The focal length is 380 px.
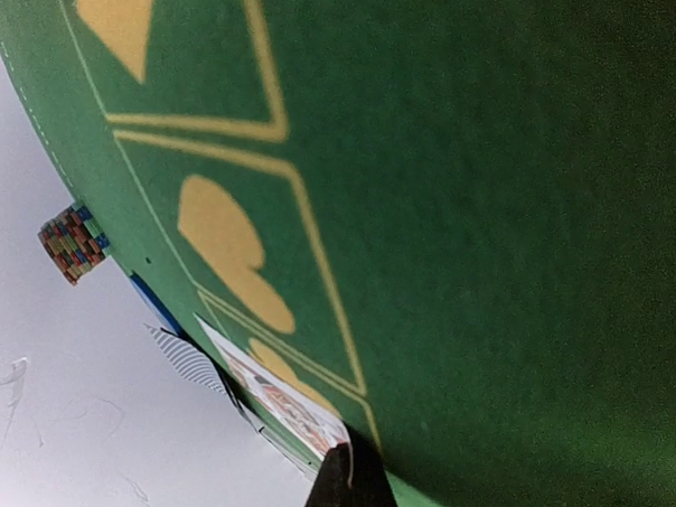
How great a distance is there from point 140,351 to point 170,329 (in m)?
0.150

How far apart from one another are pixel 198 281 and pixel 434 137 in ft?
0.250

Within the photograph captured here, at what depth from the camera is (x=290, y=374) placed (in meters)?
0.082

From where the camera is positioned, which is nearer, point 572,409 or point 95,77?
point 572,409

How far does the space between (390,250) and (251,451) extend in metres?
0.401

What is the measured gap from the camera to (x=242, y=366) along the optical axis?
4.62 inches

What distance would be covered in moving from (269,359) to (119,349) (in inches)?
10.80

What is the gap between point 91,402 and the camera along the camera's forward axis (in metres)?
0.267

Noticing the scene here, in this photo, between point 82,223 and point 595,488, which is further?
point 82,223

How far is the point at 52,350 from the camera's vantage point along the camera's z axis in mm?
251

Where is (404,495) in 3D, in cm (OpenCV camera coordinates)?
(2.0, 7.4, 9.8)

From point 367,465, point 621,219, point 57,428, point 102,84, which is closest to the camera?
point 621,219

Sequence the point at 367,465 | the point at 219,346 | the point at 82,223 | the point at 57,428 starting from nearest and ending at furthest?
the point at 367,465
the point at 219,346
the point at 82,223
the point at 57,428

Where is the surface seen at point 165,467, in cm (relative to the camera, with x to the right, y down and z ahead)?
(-17.1, 20.6, 30.0)

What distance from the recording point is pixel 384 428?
64 mm

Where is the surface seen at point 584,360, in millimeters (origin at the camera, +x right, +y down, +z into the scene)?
(18, 8, 23)

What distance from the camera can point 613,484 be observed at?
2.8cm

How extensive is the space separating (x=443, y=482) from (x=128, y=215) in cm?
10.9

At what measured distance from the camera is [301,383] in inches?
3.19

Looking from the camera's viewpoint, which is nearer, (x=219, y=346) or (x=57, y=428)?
(x=219, y=346)

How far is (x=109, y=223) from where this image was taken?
0.145 metres

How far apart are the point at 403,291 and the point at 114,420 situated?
1.161 feet

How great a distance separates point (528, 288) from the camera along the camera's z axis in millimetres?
23
